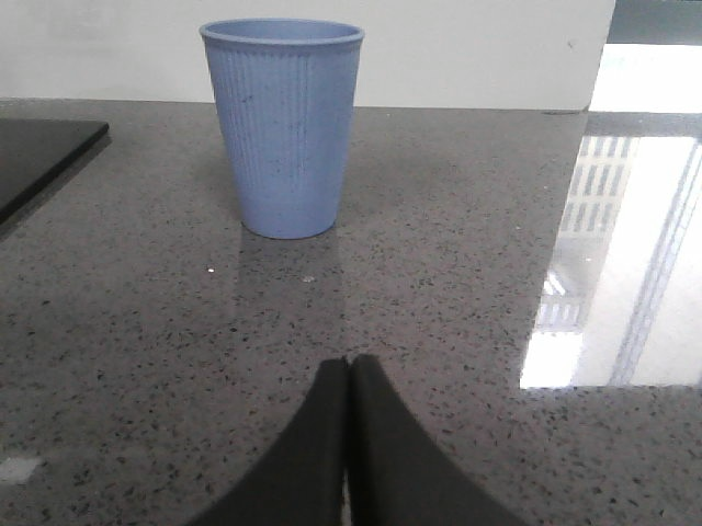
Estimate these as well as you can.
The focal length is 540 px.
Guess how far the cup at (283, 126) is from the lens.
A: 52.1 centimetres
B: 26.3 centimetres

B: 26.3 centimetres

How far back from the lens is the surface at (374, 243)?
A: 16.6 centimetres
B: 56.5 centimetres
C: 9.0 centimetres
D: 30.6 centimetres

D: 30.6 centimetres

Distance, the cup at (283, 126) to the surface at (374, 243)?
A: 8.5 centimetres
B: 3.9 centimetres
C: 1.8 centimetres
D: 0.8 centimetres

A: 8.5 centimetres

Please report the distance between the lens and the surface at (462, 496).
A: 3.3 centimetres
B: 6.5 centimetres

B: 6.5 centimetres

